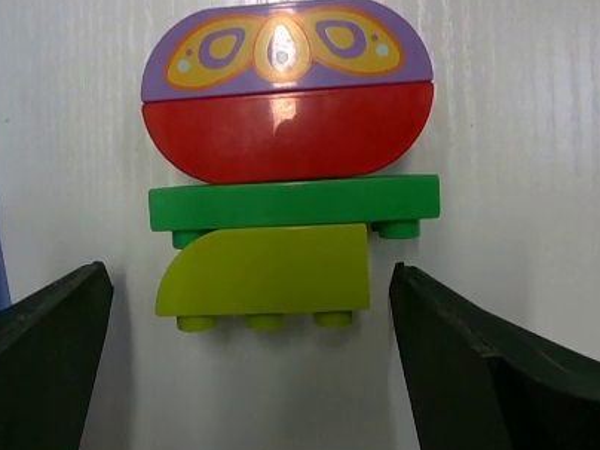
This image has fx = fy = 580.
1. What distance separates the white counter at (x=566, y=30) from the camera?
6.0 inches.
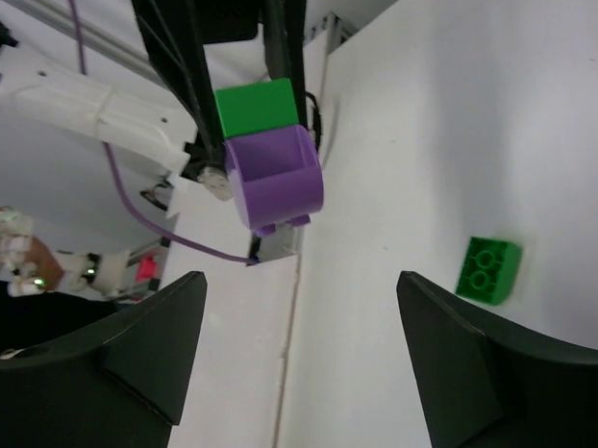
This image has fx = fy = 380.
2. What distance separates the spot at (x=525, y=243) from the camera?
10.8 inches.
